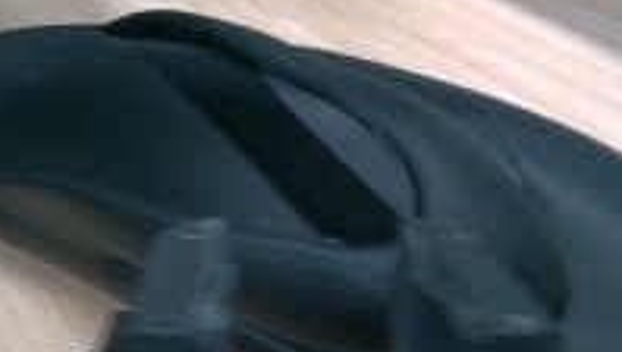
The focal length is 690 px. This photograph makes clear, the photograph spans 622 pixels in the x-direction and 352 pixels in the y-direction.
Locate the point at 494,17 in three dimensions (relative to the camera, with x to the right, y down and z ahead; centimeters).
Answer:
(7.1, -6.1, 27.9)

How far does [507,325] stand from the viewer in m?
0.072

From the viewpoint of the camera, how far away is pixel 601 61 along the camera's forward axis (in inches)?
10.15

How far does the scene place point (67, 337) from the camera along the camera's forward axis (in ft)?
0.667

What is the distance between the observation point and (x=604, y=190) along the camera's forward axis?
0.644ft

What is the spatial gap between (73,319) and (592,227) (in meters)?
0.154

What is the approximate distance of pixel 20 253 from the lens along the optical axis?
0.226 meters

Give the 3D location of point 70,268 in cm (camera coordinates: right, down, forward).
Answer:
(-7.8, 3.0, 21.4)

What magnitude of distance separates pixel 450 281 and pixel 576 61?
20.1 cm

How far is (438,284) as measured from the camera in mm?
82

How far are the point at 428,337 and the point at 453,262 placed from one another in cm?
1.0

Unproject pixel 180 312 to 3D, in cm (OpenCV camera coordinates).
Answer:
(-1.4, 1.5, 7.3)

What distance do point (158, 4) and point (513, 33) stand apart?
15.0 cm

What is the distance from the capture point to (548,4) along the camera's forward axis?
28.1cm

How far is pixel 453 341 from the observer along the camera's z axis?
76 millimetres

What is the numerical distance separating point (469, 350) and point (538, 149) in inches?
5.75

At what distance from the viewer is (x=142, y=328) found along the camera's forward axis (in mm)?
71
